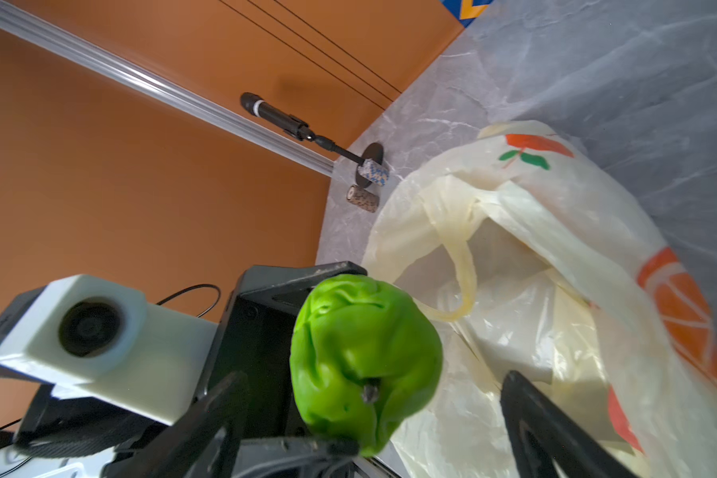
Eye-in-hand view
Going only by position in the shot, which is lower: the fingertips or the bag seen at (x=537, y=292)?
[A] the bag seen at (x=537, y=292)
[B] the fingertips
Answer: [B]
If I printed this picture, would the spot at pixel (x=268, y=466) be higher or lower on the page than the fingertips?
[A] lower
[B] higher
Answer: [A]
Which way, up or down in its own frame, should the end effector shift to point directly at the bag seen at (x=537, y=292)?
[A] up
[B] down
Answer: [B]
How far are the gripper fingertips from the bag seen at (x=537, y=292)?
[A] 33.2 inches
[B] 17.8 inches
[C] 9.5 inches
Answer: [C]
